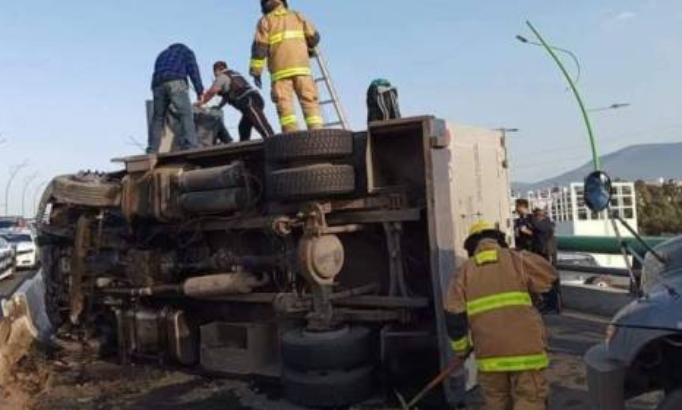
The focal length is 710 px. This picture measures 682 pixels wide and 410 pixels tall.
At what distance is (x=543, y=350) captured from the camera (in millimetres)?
4388

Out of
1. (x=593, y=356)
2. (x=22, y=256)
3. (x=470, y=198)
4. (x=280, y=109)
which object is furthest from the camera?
(x=22, y=256)

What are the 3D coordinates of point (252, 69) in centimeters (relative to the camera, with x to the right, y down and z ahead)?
(-97, -148, 772)

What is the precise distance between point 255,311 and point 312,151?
2.17 m

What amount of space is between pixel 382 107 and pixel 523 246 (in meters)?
4.09

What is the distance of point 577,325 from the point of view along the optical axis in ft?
29.5

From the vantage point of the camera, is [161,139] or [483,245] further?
[161,139]

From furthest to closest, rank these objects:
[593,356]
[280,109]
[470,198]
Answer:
[280,109] > [470,198] > [593,356]

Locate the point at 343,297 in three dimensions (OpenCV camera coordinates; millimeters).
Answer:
(18, 824, 6377)

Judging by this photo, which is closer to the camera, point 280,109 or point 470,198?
point 470,198

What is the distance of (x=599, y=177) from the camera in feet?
13.8

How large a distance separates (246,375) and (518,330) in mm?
3730

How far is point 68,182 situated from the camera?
8540 millimetres

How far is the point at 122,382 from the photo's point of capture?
24.4 feet

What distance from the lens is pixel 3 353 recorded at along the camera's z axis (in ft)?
25.3

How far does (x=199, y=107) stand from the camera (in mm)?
9429

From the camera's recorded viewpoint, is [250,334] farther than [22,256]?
No

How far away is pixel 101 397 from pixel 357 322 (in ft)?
8.67

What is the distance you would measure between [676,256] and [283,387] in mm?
3752

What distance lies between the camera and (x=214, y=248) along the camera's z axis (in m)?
7.96

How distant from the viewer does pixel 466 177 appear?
6.47m

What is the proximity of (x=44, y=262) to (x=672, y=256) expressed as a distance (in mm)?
7868

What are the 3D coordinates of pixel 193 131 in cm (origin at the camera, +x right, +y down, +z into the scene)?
(-183, -92, 879)
